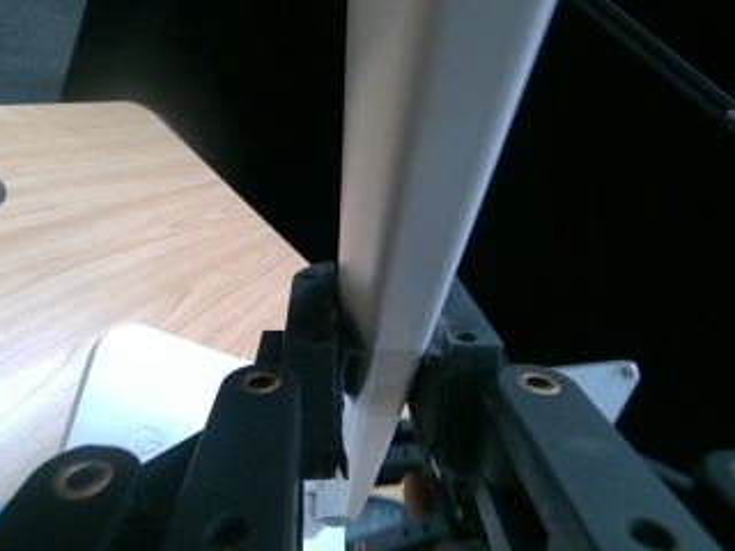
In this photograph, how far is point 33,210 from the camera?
357mm

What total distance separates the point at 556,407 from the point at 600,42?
0.977 metres

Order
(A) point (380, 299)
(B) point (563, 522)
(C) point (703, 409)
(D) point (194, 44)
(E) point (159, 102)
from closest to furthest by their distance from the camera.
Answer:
1. (B) point (563, 522)
2. (A) point (380, 299)
3. (C) point (703, 409)
4. (D) point (194, 44)
5. (E) point (159, 102)

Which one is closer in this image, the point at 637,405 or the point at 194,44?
the point at 637,405

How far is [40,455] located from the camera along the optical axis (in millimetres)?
253

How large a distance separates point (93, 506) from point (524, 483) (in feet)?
0.165

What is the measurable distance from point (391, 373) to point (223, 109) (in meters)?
1.097

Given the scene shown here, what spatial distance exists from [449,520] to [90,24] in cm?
133.2

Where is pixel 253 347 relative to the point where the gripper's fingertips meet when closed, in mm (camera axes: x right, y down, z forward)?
(-94, 53, 294)

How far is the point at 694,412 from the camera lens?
0.944 m

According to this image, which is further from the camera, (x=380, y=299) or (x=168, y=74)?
(x=168, y=74)

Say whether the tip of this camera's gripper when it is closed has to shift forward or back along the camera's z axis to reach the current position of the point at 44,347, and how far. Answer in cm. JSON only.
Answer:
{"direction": "forward", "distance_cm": 17.9}

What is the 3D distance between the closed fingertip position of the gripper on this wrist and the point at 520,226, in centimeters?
91.1

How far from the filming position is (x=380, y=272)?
7.1 cm

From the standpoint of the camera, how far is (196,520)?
1.88 inches

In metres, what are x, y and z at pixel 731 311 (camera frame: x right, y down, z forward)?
(0.605, 0.059, 0.886)

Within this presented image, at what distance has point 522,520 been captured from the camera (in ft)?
0.226

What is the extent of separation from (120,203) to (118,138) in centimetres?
10.0

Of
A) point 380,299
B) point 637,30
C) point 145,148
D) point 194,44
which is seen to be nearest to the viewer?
point 380,299

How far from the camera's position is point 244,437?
0.195 feet

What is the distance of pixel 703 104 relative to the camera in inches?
32.99

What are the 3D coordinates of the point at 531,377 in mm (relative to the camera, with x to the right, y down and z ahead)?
(24, 15, 76)

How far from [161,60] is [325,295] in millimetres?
1197

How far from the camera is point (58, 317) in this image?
1.027ft

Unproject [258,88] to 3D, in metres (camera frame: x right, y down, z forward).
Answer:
(-0.228, -0.390, 1.021)

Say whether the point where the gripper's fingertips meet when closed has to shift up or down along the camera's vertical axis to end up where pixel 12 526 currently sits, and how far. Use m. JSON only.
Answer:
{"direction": "down", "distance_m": 0.018}

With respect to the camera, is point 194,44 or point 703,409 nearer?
point 703,409
